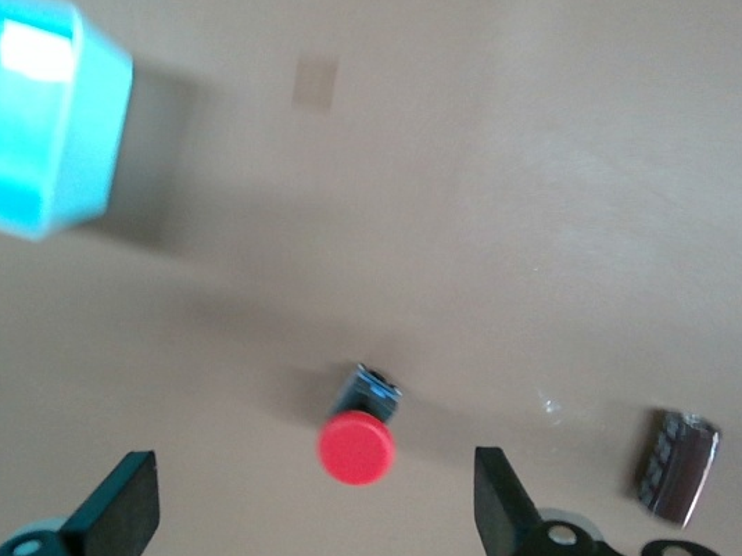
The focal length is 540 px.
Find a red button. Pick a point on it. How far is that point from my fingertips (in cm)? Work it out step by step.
Where the fingertips would meet: at (318, 461), depth ≈ 16.4 cm
Red button: at (355, 445), depth ≈ 26.7 cm
Ahead = object depth - fingertip depth = 26.7 - 16.4 = 10.3 cm
Right of the fingertips ≈ 1.2 cm
Down from the fingertips ≈ 3.1 cm
Total distance = sqrt(ahead^2 + right^2 + down^2) = sqrt(10.3^2 + 1.2^2 + 3.1^2) = 10.8 cm
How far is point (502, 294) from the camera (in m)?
0.327
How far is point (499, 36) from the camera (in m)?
0.306
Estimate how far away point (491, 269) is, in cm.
32.5
